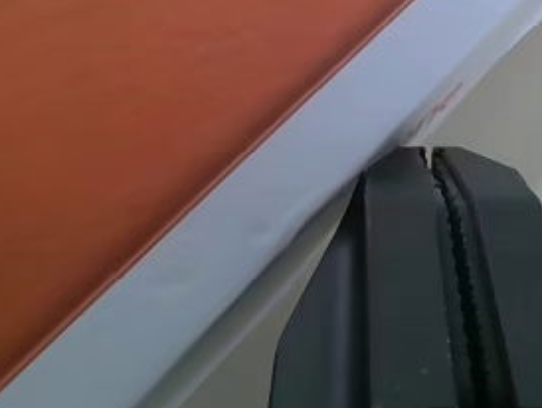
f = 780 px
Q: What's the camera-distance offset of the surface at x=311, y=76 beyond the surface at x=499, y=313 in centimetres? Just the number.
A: 2.6
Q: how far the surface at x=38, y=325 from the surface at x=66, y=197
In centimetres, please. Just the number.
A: 1.3
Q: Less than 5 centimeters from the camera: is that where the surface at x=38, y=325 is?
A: Nope
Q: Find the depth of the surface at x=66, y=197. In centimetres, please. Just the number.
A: 8.3
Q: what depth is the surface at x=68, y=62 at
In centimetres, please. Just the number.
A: 8.9
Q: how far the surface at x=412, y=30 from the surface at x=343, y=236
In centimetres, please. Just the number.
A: 3.0
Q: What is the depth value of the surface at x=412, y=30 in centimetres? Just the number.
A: 9.2
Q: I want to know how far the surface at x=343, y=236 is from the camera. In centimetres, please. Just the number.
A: 7.8
